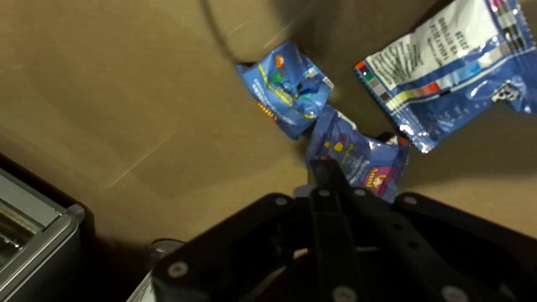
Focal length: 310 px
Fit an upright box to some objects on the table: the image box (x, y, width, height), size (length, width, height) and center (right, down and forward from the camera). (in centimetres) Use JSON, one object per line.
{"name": "blue snack packet", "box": [236, 41, 97, 99], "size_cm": [6.2, 4.4, 1.8], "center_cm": [1.5, -4.2, 20.6]}

